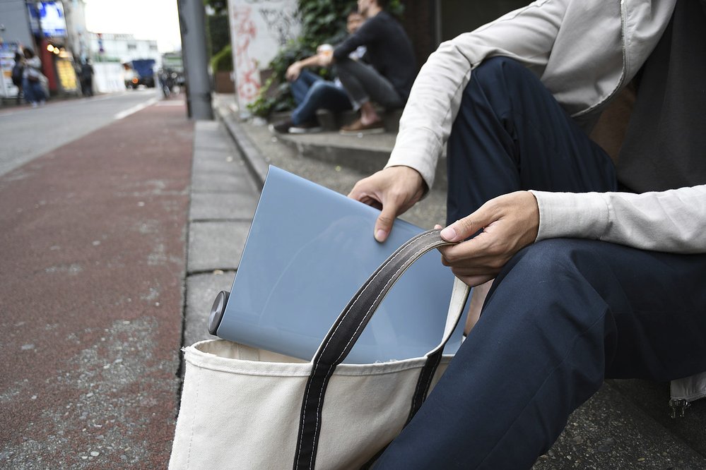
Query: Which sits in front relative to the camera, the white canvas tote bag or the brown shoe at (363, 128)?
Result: white canvas tote bag
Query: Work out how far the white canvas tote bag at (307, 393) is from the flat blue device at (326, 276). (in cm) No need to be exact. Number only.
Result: 18
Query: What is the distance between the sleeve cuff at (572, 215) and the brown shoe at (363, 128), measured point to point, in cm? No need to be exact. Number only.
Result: 296
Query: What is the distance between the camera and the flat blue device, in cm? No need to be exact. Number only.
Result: 101
